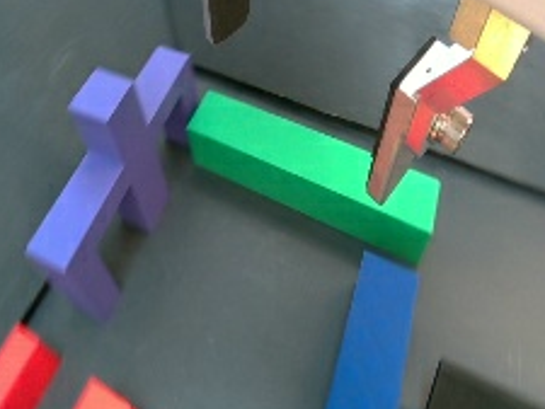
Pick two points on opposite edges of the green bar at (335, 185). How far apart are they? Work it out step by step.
Physical size ≈ 19.5 cm
Edges: (189, 126), (431, 224)
Size in the image = √((431 − 189)² + (224 − 126)²) = 261 px
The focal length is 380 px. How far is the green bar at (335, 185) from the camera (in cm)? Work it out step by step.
Distance = focal length × physical size ÷ size in the image = 380 × 19.5 ÷ 261 = 28.4 cm
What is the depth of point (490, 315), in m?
0.270
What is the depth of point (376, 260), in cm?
25.2
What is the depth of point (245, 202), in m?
0.323
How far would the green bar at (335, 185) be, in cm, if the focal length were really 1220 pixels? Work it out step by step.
Distance = focal length × physical size ÷ size in the image = 1220 × 19.5 ÷ 261 = 91.1 cm
